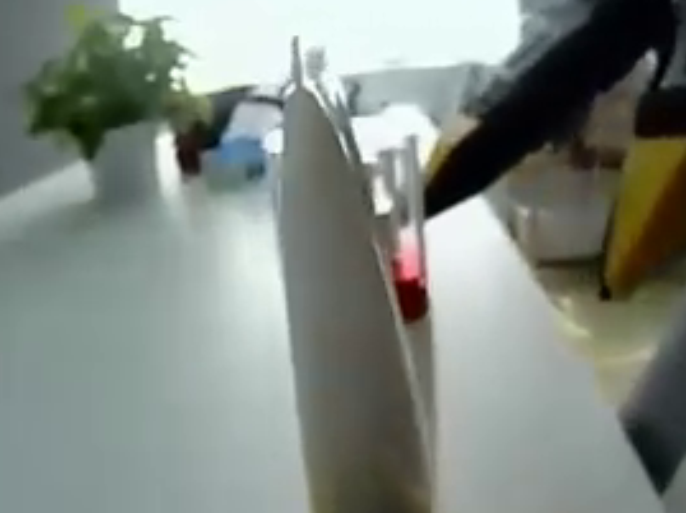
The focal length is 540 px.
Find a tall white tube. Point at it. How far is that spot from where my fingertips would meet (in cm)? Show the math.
Where the fingertips would meet: pixel (350, 506), depth ≈ 12.4 cm
Tall white tube: pixel (345, 358), depth ≈ 8.6 cm
Ahead = object depth − fingertip depth = 8.6 − 12.4 = -3.8 cm
Right of the fingertips ≈ 0.0 cm
Down from the fingertips ≈ -4.1 cm
Total distance = √(ahead² + right² + down²) = √((-3.8)² + 0.0² + (-4.1)²) = 5.6 cm
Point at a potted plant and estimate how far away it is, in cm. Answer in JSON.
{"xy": [105, 103], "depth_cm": 82.1}
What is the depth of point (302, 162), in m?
0.083
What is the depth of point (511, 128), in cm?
19.6
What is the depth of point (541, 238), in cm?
218.0
